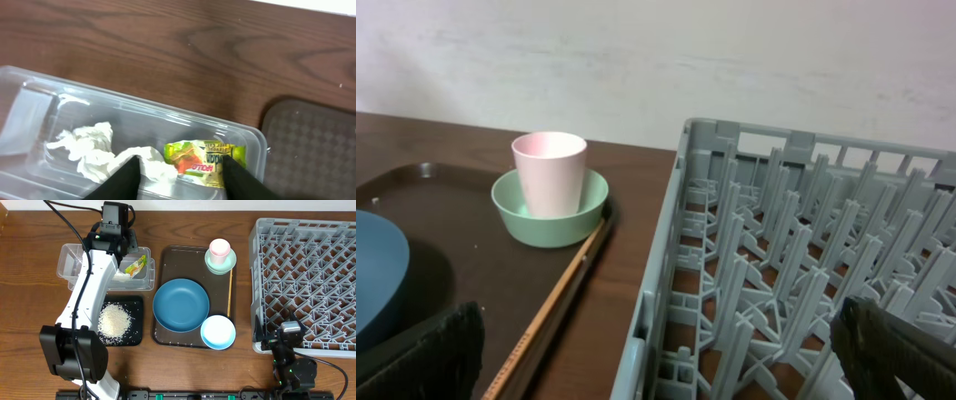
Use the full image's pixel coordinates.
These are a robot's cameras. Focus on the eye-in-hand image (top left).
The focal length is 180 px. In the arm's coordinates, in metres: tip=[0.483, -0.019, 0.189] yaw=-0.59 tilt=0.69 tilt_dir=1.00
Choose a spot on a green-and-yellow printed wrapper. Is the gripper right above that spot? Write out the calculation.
Green-and-yellow printed wrapper: pixel (201, 159)
Going straight down, the gripper lands at: (180, 151)
Error right in the image ≈ 0.028 m
Error up in the image ≈ -0.009 m
Image right, in the arm's axes = (cos(yaw), sin(yaw)) = (cos(-0.59), sin(-0.59)) = (0.831, -0.556)
Image up, in the arm's axes = (-sin(yaw), cos(yaw)) = (0.556, 0.831)
Move = error right * image right + error up * image up = 0.028 * (0.831, -0.556) + (-0.009) * (0.556, 0.831) = (0.018, -0.023) m
New position = tip + move = (0.483, -0.019) + (0.018, -0.023) = (0.501, -0.042) m
Distance to move = sqrt(0.018^2 + (-0.023)^2) = 0.029 m
Lined up (within 0.02 m)? 0.029 >= 0.02, so no
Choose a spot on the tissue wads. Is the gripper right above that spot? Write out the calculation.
Tissue wads: pixel (91, 150)
Going straight down, the gripper lands at: (180, 151)
Error right in the image ≈ -0.121 m
Error up in the image ≈ 0.001 m
Image right, in the arm's axes = (cos(yaw), sin(yaw)) = (cos(-0.59), sin(-0.59)) = (0.831, -0.556)
Image up, in the arm's axes = (-sin(yaw), cos(yaw)) = (0.556, 0.831)
Move = error right * image right + error up * image up = -0.121 * (0.831, -0.556) + 0.001 * (0.556, 0.831) = (-0.100, 0.068) m
New position = tip + move = (0.483, -0.019) + (-0.100, 0.068) = (0.383, 0.049) m
Distance to move = sqrt((-0.100)^2 + 0.068^2) = 0.121 m
Lined up (within 0.02 m)? 0.121 >= 0.02, so no
